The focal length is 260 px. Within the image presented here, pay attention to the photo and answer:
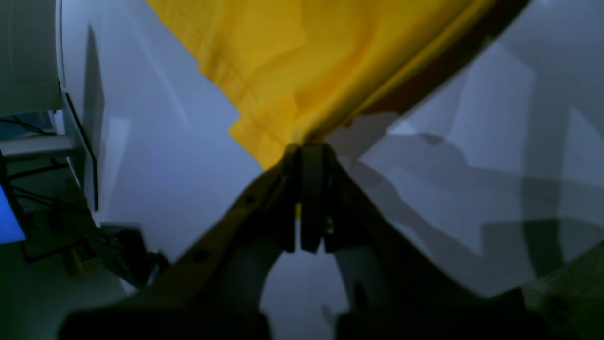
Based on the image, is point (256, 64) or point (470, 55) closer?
point (470, 55)

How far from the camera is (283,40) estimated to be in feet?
0.477

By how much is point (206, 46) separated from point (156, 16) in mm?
95

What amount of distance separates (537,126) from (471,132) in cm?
1.8

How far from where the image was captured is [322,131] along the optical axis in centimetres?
12.3

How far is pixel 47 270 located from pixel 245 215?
468.2 centimetres

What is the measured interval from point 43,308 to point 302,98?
180.33 inches

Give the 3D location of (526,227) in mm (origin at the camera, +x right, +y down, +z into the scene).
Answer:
(77, 19, 89)

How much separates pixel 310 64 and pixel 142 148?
333mm

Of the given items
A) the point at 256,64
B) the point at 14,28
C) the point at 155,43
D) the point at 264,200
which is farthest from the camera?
the point at 14,28

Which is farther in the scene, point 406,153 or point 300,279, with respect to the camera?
point 300,279

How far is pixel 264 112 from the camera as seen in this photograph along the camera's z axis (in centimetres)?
15.0

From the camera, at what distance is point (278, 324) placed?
240 millimetres

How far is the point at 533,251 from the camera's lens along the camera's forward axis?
8.9 centimetres

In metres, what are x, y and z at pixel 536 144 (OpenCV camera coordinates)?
(0.074, -0.009, 0.081)

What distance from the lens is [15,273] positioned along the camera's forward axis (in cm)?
304.6

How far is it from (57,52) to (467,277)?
0.921 metres

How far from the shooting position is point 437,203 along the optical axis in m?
0.108

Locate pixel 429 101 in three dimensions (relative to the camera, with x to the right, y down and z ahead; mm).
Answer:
(48, -28, 100)

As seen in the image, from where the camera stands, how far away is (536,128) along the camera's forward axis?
3.16 inches

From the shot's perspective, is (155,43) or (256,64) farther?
(155,43)

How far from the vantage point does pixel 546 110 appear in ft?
0.254

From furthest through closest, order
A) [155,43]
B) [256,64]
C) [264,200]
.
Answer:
[155,43] > [256,64] > [264,200]
